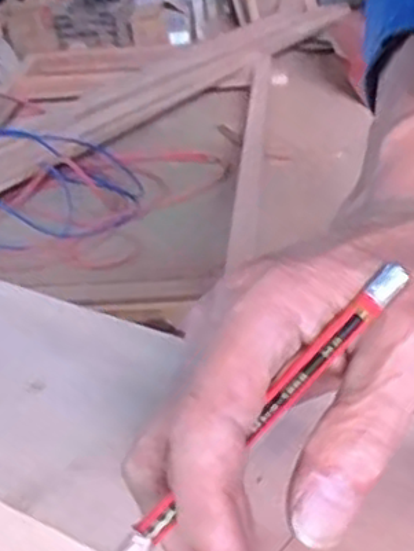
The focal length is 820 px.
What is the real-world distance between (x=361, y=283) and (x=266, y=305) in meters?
0.031

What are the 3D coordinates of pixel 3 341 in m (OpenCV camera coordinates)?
(-0.095, 0.032, 0.388)

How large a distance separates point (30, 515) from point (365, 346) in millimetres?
139

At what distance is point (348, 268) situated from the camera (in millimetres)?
233

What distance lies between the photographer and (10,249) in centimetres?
266.2

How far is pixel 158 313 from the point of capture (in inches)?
81.00

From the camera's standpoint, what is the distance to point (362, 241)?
9.47 inches

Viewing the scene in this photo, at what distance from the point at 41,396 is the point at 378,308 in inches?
7.04

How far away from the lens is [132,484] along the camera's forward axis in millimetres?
238

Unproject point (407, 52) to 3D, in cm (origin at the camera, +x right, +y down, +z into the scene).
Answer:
(7.7, -8.3, 32.6)

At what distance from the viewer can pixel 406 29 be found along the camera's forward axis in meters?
0.331

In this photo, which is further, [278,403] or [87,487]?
[87,487]

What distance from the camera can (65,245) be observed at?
2.682 m

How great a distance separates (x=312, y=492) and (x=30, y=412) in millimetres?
170

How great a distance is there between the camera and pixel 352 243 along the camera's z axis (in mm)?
239

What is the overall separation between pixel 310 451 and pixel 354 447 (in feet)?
0.040

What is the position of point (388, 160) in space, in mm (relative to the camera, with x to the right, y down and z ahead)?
(63, -39, 291)

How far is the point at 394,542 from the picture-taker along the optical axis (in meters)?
0.248
